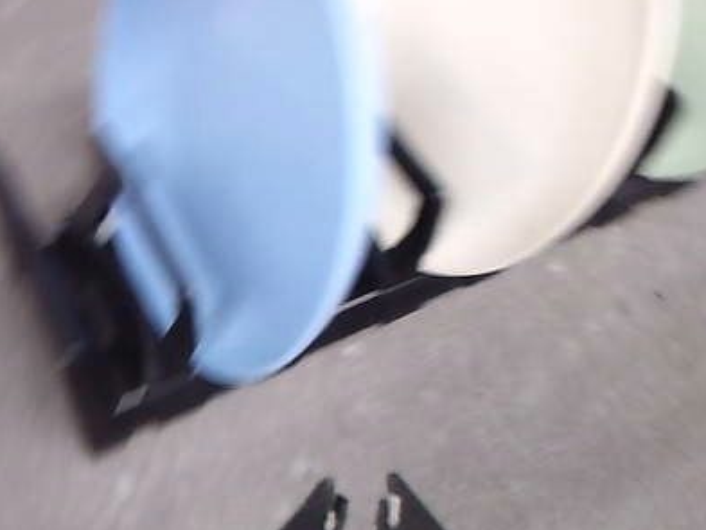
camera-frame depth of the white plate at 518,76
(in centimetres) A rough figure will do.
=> Depth: 40 cm.
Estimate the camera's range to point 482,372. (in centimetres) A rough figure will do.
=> Maybe 40 cm.
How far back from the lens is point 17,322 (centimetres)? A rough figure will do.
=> It's 40 cm away.
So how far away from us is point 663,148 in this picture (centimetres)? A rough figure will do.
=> The camera is 46 cm from point 663,148.
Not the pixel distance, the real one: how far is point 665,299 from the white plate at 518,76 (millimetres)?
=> Looks like 150 mm.
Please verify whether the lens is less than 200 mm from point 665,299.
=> no
